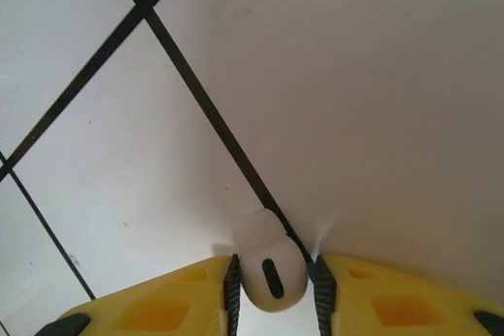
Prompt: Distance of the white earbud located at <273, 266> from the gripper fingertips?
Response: 0.9 cm

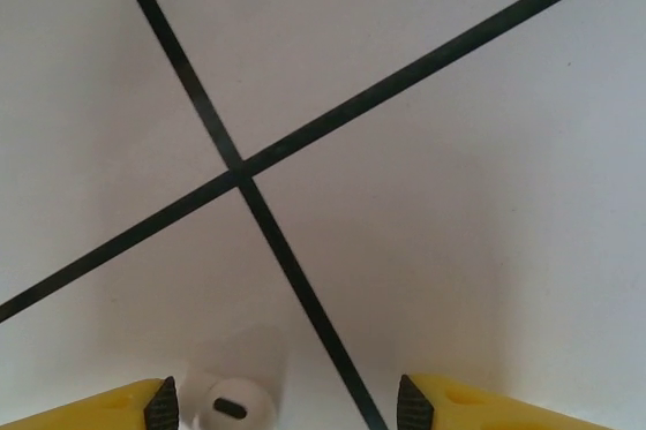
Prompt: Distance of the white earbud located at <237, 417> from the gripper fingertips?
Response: 1.8 cm

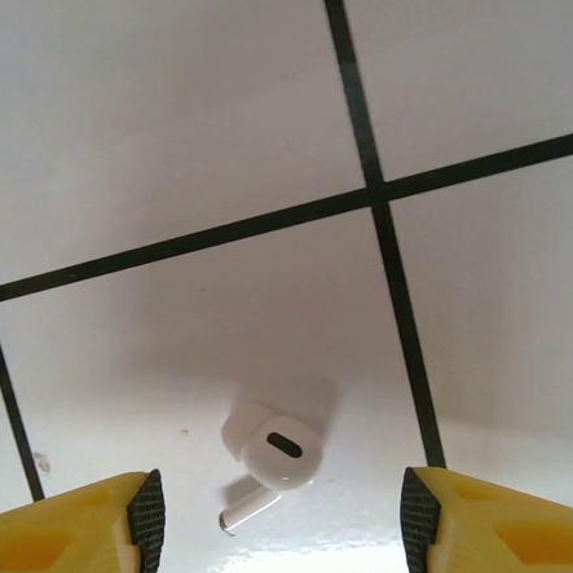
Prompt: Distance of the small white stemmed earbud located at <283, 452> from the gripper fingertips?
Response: 2.1 cm

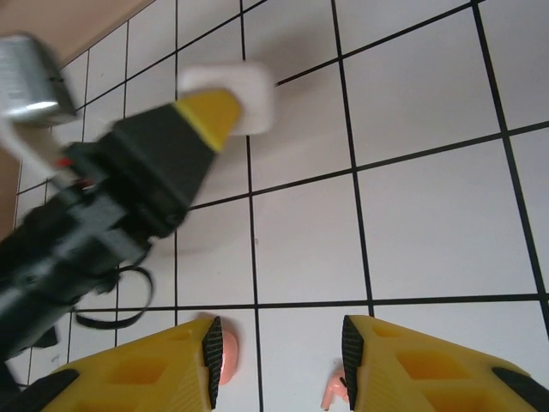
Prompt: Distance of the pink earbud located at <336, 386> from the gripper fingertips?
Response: 17.8 cm

